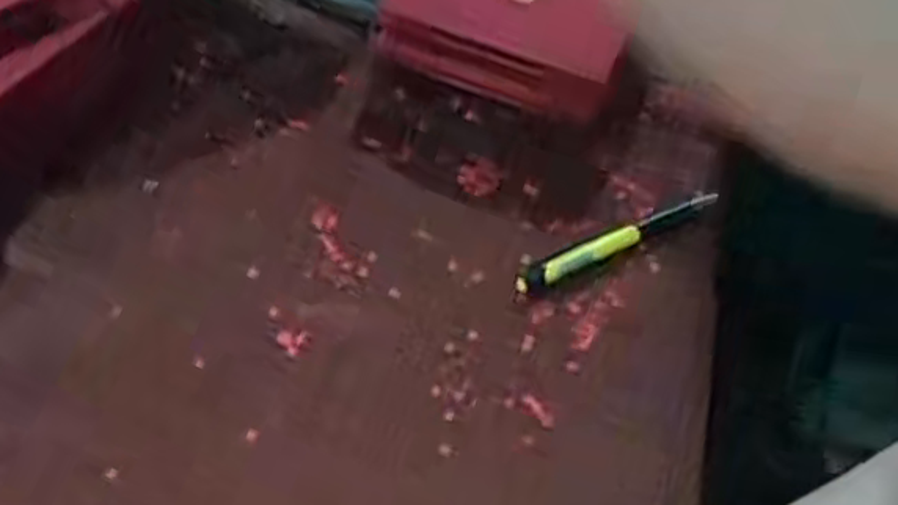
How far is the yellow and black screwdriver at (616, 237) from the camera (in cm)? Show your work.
Opposite edges: (514, 288), (717, 193)
Physical size parallel to the image plane ≈ 12.1 cm
Size in the image = √((717 - 514)² + (288 - 193)²) = 224 px
Focal length ≈ 950 px
Distance from the camera = focal length × physical size / size in the image = 950 × 12.1 / 224 = 51.3 cm
